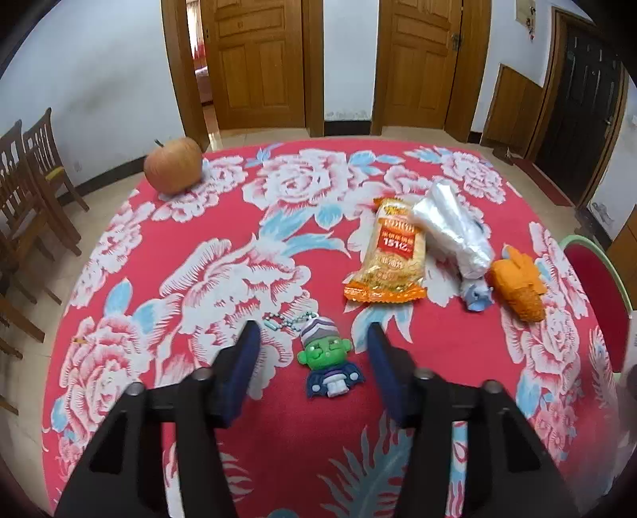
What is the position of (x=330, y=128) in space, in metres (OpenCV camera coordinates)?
(0.106, -0.960, 1.562)

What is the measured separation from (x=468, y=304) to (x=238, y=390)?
0.147 metres

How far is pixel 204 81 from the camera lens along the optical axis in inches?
69.63

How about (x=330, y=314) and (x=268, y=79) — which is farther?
(x=268, y=79)

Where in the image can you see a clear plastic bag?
(454,227)

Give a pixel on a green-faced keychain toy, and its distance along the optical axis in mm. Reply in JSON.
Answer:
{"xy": [332, 363], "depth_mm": 116}

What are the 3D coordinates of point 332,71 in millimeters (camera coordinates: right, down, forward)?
(106, -1239, 1223)

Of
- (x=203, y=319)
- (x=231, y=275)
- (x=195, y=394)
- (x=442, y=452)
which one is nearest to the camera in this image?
(x=442, y=452)

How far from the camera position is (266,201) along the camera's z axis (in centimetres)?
22.6

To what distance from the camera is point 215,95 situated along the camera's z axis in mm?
1543

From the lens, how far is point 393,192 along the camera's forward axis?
0.232 m

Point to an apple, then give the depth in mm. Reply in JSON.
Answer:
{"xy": [172, 165], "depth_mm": 212}

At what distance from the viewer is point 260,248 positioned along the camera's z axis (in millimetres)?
187

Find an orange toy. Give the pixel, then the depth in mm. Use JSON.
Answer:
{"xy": [517, 283], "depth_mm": 131}

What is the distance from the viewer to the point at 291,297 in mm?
159

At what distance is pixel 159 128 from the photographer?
4.136 feet

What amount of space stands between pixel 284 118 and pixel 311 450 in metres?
2.001

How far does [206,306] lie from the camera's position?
154 mm

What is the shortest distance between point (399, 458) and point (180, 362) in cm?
13.9

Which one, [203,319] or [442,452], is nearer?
[442,452]

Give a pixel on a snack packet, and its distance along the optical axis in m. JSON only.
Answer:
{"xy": [388, 255], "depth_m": 0.153}

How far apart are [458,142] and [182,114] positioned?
219.5 centimetres
